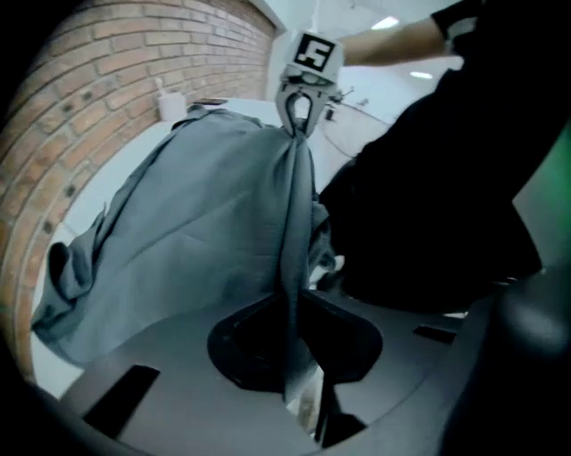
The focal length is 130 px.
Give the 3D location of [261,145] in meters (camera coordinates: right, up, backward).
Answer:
(-0.042, 0.128, -0.192)

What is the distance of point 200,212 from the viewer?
14.7 cm

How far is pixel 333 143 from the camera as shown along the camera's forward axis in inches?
86.19

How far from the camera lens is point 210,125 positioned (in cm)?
22.0

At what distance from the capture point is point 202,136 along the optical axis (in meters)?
0.203

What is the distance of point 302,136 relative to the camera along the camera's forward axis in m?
0.230

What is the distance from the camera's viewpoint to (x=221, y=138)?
203 mm

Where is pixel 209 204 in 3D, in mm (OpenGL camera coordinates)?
(-96, 27, -149)

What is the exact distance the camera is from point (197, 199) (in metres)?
0.148

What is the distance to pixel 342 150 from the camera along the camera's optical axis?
2148mm

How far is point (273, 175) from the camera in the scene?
6.29 inches

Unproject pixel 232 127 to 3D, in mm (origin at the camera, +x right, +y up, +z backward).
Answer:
(-111, 196, -220)
